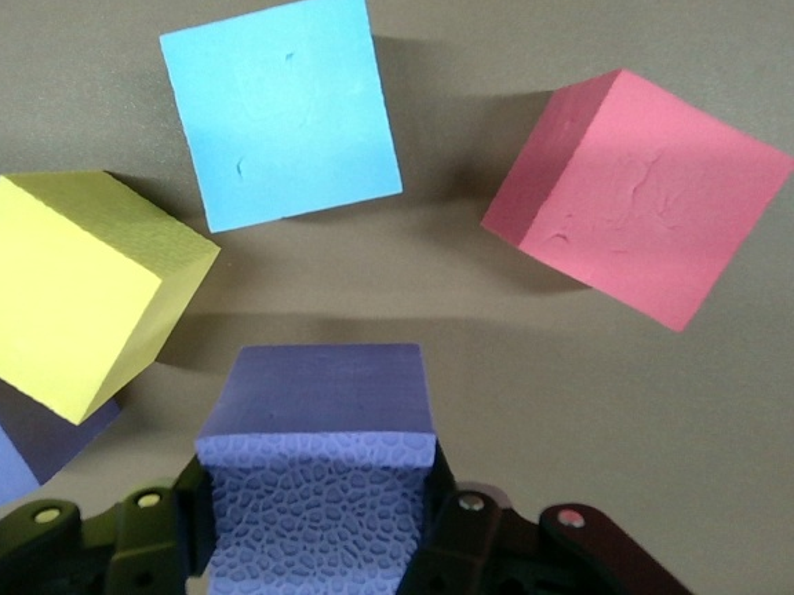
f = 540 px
Determine whether the light blue block @ 277,84 is wider than 14cm.
A: No
B: Yes
=> A: No
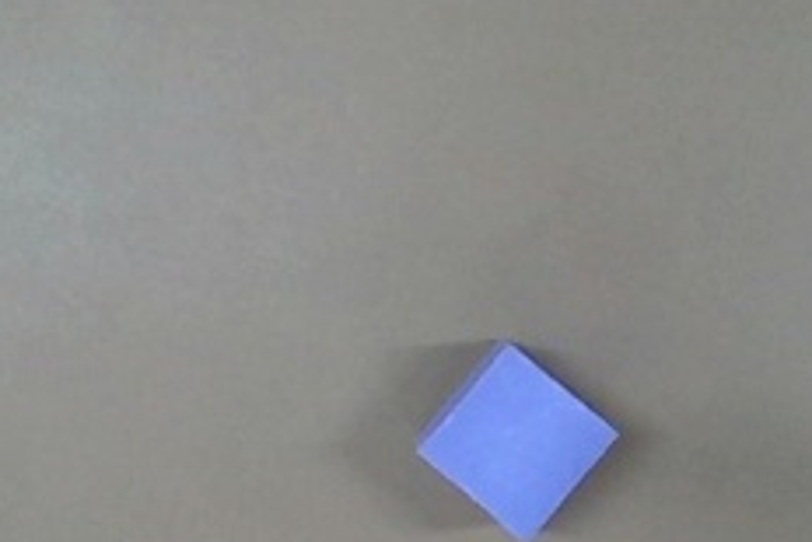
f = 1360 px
Determine whether the purple block @ 512,435 is wider than 2.5cm.
A: No
B: Yes
=> B: Yes
